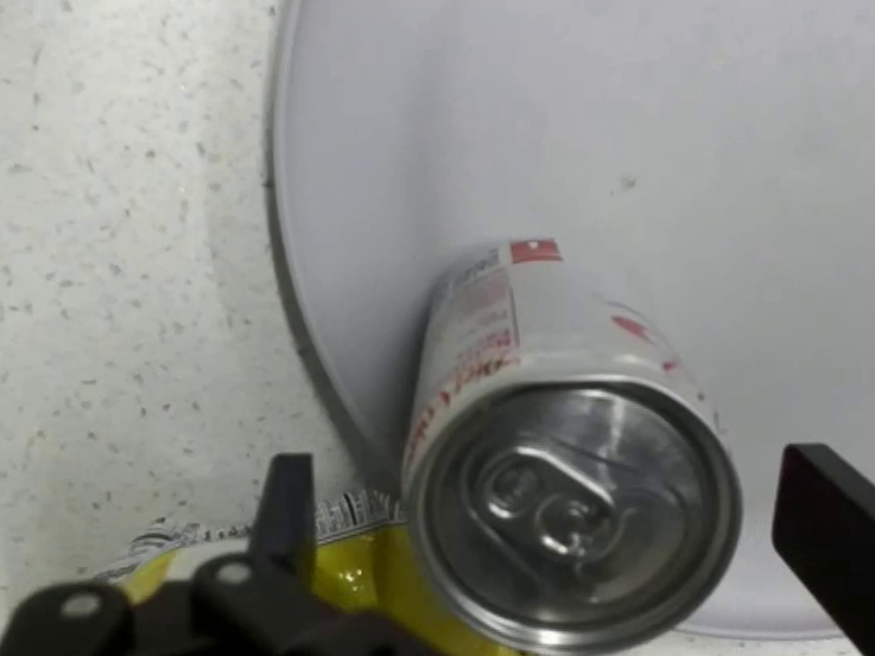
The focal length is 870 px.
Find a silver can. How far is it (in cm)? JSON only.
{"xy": [568, 465], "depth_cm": 14.6}
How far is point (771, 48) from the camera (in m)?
0.210
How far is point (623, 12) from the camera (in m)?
0.211
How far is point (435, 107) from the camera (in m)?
0.221
